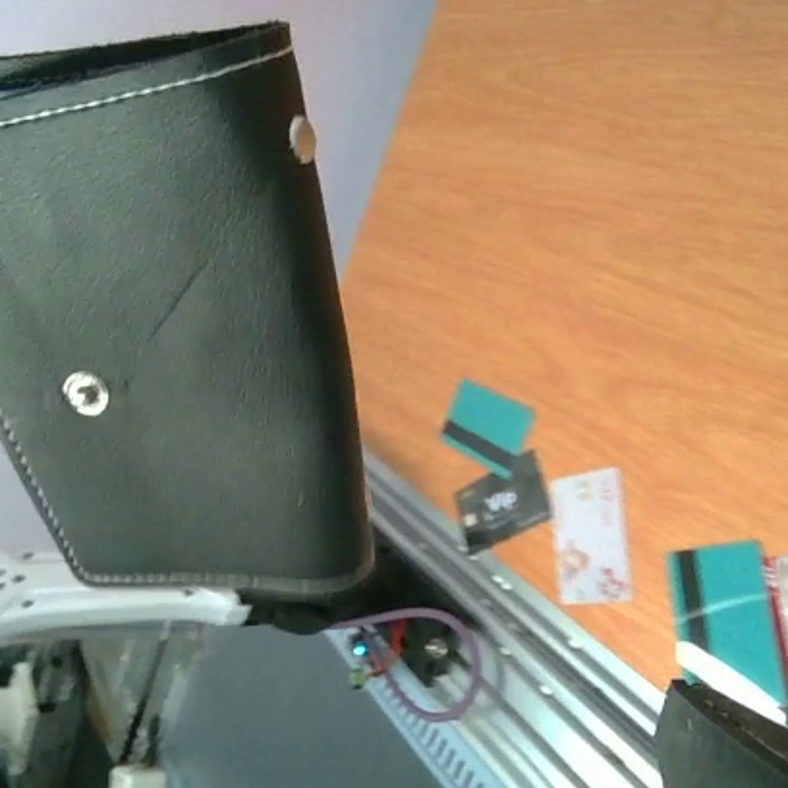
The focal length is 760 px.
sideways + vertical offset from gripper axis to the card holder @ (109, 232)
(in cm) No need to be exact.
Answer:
left by 3 cm, up by 5 cm
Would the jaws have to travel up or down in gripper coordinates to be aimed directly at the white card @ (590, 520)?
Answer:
down
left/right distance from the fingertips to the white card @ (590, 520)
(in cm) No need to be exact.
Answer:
right by 18 cm
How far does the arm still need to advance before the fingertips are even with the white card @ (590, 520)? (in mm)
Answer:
360 mm
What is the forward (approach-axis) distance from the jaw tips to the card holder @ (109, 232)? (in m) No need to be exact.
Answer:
0.06 m
